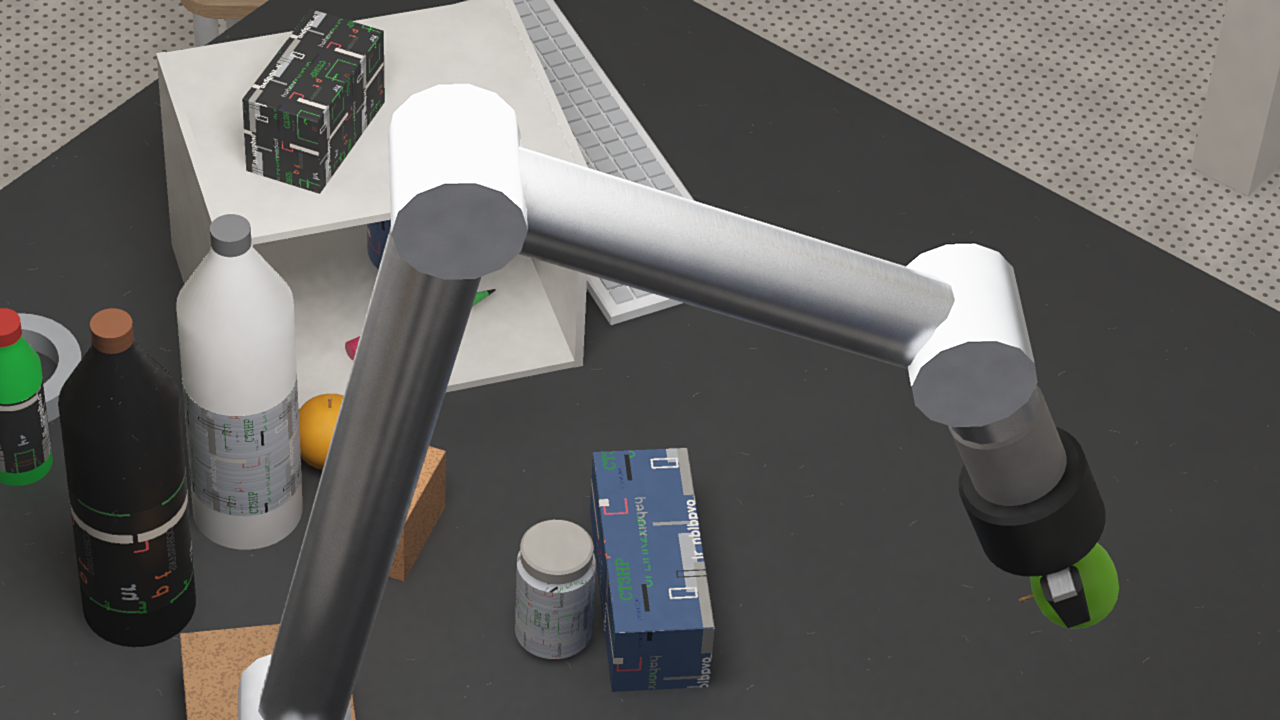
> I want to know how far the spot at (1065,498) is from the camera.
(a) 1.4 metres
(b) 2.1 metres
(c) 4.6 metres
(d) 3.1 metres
(b)
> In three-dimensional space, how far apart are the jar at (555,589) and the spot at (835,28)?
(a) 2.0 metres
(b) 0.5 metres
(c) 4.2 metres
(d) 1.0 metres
(a)
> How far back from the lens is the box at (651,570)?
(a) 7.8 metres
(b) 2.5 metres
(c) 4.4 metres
(b)
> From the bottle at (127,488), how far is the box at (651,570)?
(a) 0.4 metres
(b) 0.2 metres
(a)
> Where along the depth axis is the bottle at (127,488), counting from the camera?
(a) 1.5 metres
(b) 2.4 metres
(b)
